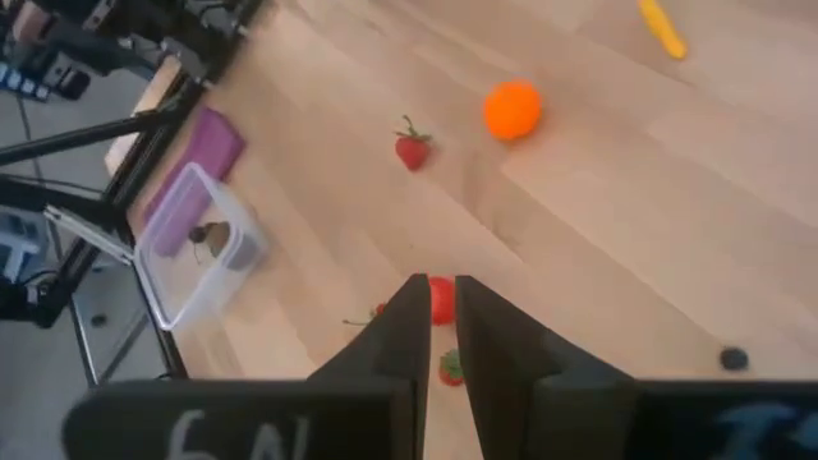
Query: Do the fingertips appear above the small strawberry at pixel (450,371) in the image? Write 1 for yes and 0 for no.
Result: 1
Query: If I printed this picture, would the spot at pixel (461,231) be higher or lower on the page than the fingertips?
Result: higher
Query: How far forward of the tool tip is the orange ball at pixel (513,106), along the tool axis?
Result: 0.283 metres
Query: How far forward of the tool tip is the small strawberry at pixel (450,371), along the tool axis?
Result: 0.194 metres
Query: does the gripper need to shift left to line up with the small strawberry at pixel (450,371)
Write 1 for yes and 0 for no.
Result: 0
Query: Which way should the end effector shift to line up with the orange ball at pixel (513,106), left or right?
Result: right
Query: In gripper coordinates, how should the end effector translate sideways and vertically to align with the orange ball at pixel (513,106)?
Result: right by 0.081 metres, up by 0.029 metres
